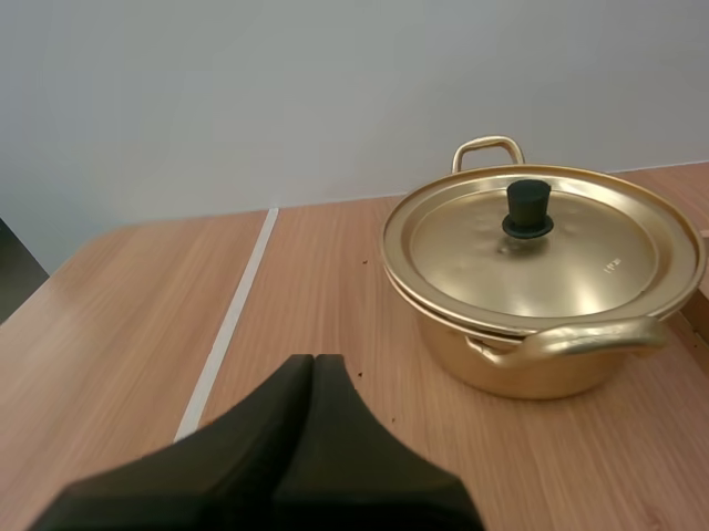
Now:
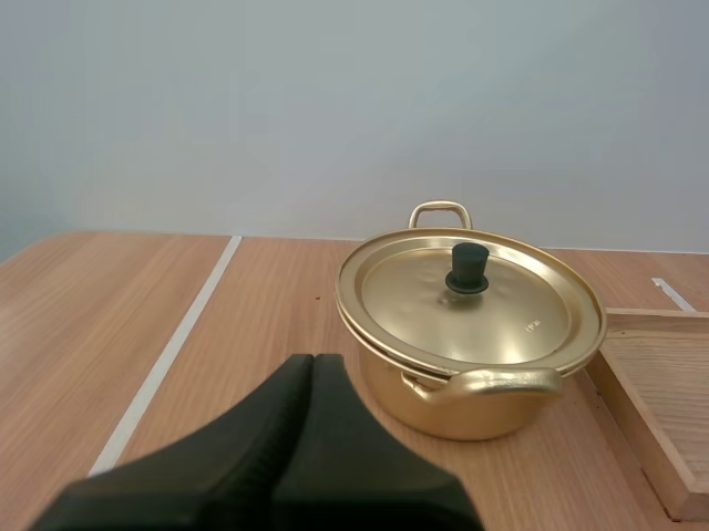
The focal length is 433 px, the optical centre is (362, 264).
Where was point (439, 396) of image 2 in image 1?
[512, 359]
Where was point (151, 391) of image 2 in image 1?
[210, 379]
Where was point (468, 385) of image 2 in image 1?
[547, 346]
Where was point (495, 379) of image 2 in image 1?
[580, 337]
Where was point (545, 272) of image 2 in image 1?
[620, 201]
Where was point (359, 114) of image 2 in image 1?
[381, 55]
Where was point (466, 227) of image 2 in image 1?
[518, 162]
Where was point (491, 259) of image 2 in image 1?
[553, 195]
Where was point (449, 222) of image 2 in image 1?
[498, 160]
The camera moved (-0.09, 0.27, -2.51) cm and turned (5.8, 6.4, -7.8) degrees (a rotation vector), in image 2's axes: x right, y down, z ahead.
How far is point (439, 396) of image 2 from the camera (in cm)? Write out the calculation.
Same point in image 1: (512, 359)
Lens distortion: small
With the camera's turn undone = (512, 359) rotated by (-5.8, -6.4, 7.8) degrees = (446, 419)
Shift in y = 419 - 396 = 23 px
Pixels from centre = 419 - 264 = 155 px
Depth = (focal length · move down - pixels from centre · move ahead) / shift = (433 · 0.27 - 155 · (-2.51)) / 23 = (116.91 - (-389.05)) / 23 = 505.96 / 23 = 22.0 cm
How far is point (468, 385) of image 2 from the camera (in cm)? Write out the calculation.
Same point in image 1: (547, 346)
Lens distortion: small
With the camera's turn undone = (547, 346) rotated by (-5.8, -6.4, 7.8) degrees = (481, 409)
Shift in y = 409 - 385 = 24 px
Pixels from centre = 409 - 264 = 145 px
Depth = (focal length · move down - pixels from centre · move ahead) / shift = (433 · 0.27 - 145 · (-2.51)) / 24 = (116.91 - (-363.95)) / 24 = 480.86 / 24 = 20.0 cm
